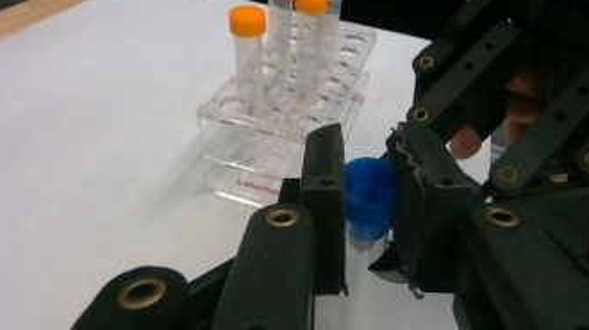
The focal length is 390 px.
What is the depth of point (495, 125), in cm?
15.6
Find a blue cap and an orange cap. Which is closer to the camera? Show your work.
Blue cap: pixel (370, 179), depth ≈ 10.0 cm
Orange cap: pixel (247, 15), depth ≈ 22.0 cm
Depths: 10.0 < 22.0
Closer to the camera: blue cap
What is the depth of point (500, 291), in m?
0.057
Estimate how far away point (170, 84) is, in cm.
36.7
